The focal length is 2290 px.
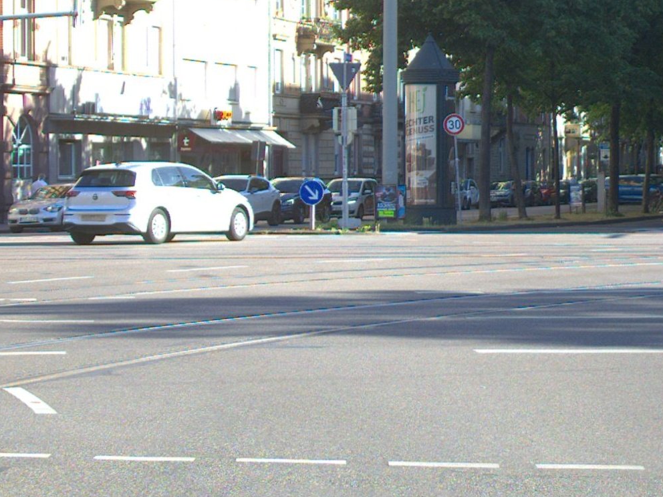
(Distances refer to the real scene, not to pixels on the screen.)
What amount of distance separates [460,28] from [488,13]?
3.41 meters

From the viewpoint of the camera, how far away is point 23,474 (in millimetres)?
10381

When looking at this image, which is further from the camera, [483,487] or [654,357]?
[654,357]

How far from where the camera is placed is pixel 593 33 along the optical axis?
69.0 meters

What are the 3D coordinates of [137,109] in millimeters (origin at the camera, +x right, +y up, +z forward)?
(-6764, 4788, 79802)

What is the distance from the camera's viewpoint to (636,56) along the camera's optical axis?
244 feet

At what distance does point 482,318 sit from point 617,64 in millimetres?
56167

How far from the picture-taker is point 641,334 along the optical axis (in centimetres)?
1879

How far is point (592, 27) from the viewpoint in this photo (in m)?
68.0

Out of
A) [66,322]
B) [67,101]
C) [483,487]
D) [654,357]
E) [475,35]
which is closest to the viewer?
[483,487]

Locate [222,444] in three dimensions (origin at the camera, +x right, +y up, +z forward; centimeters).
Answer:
(-54, -97, 1143)

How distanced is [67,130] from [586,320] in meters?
57.8

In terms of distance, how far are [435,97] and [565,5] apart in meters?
5.80

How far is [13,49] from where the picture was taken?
240 ft

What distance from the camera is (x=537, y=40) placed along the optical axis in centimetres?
6824

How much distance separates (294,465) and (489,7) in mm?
57222

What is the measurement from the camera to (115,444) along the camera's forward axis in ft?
37.8

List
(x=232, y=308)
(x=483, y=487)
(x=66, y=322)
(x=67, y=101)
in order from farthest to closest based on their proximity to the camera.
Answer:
(x=67, y=101) → (x=232, y=308) → (x=66, y=322) → (x=483, y=487)

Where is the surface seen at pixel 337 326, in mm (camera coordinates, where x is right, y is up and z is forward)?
(46, -644, 19015)

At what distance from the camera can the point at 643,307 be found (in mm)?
21513

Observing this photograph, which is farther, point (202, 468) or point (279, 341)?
point (279, 341)

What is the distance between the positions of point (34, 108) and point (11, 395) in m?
61.1

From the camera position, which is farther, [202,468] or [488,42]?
[488,42]
